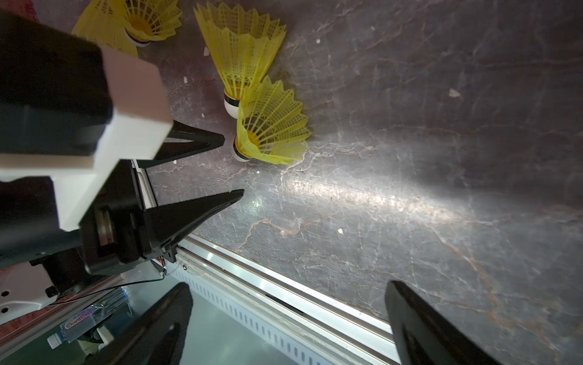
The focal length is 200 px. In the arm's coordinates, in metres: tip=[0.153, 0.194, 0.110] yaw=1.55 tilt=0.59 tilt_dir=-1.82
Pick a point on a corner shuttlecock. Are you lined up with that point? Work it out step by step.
Corner shuttlecock: at (104, 31)
Spot straight below the gripper: (354, 206)
Gap right in the image ≈ -0.289 m
Gap up in the image ≈ 0.150 m
Image right, in the arm's axes = (cos(yaw), sin(yaw)) = (cos(1.55), sin(1.55)) = (0.021, 1.000)
Image up, in the arm's axes = (-sin(yaw), cos(yaw)) = (-1.000, 0.021)
Move = gap right * image right + gap up * image up = -0.289 * (0.021, 1.000) + 0.150 * (-1.000, 0.021) = (-0.156, -0.286) m
New position = tip + move = (0.153, 0.194) + (-0.156, -0.286) = (-0.003, -0.092) m
Length of the move = sqrt((-0.156)^2 + (-0.286)^2) = 0.326 m
Lined up (within 0.02 m)? 0.326 >= 0.02, so no
